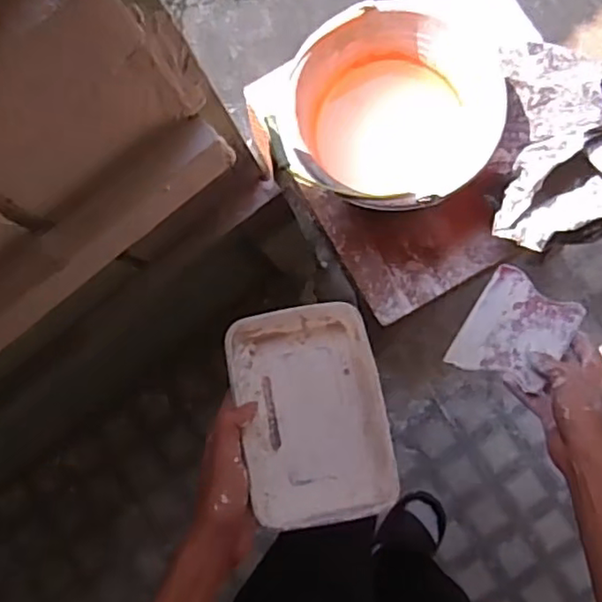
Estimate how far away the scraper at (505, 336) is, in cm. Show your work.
Opposite edges: (518, 267), (460, 369)
Real span ≈ 12.0 cm
Apparent span = √((518 − 460)² + (369 − 267)²) = 117 px
Focal length ≈ 620 px
Depth = focal length × real span ÷ apparent span = 620 × 12.0 ÷ 117 = 63.6 cm
